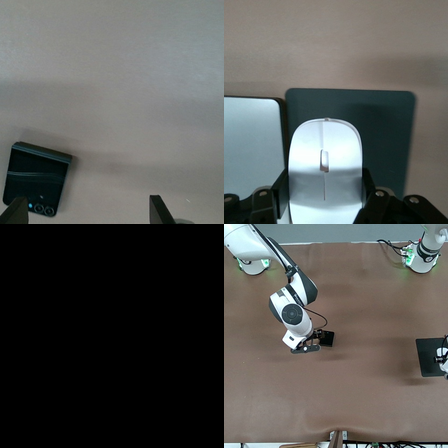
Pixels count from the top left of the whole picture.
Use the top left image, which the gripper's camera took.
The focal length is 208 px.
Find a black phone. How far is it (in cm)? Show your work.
Position in the image: (36, 179)
Opposite edges: (7, 171), (62, 186)
Size in pixels = sqrt((62 - 7)**2 + (186 - 171)**2) = 57 px
True size ~ 6.7 cm
Distance = focal length * true size / size in pixels = 208 * 6.7 / 57 = 24.4 cm
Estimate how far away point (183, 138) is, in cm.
24.5
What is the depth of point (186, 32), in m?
0.220
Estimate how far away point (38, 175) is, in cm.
24.5
